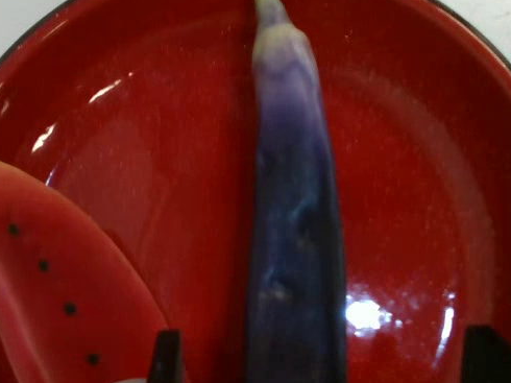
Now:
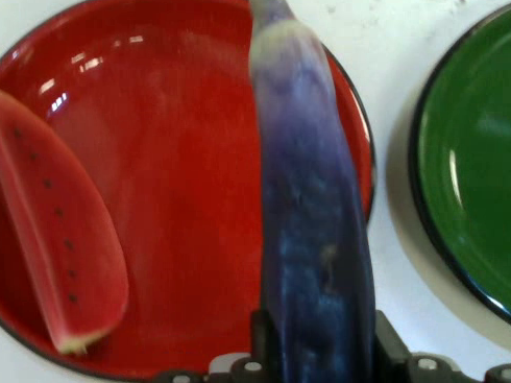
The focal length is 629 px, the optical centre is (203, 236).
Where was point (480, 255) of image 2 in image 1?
out of view
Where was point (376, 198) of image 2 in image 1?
out of view
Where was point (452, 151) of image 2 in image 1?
out of view
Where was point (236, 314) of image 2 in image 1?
out of view
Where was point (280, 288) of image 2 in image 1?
moved
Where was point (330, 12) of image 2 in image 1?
out of view
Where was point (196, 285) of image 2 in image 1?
out of view
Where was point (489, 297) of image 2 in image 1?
out of view
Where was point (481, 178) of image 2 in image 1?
out of view
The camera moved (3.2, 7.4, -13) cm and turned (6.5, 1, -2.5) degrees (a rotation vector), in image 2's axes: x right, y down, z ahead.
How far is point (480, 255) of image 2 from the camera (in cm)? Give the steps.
Match in image 1: out of view, so can't triangulate
Depth ≈ 35.1 cm
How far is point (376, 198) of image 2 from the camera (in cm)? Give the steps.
Match in image 1: out of view, so can't triangulate
Depth ≈ 37.8 cm
